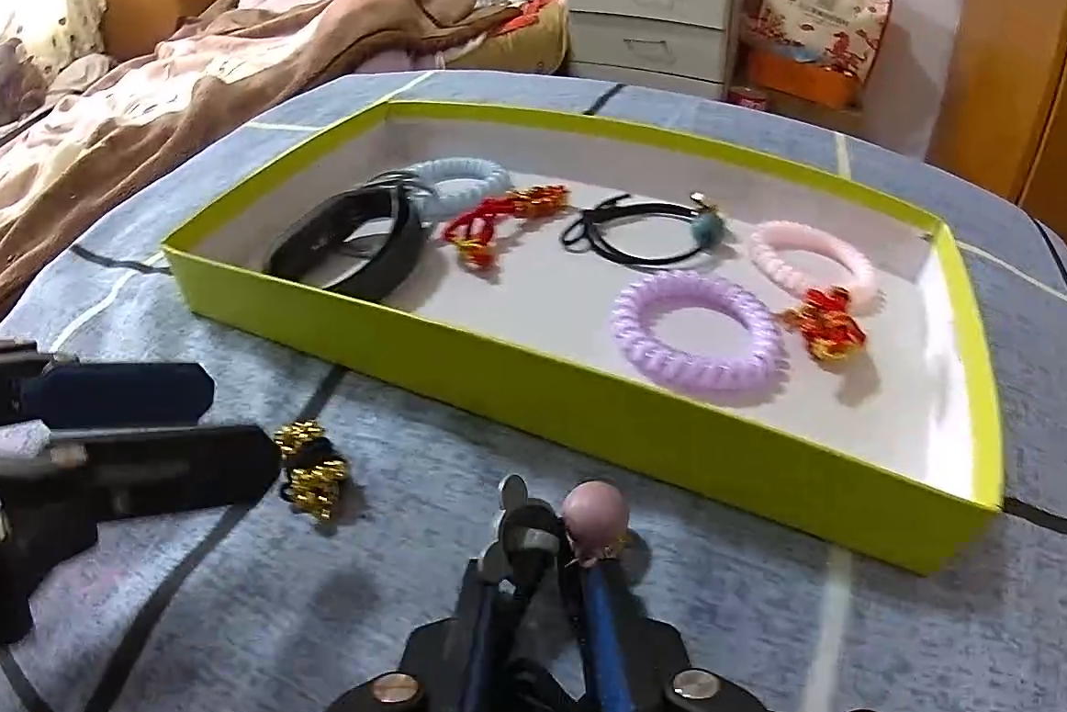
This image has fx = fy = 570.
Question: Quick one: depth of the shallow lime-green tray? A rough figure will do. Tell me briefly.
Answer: 12 centimetres, roughly.

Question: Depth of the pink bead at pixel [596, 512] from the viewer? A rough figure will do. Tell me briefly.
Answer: Approximately 12 centimetres.

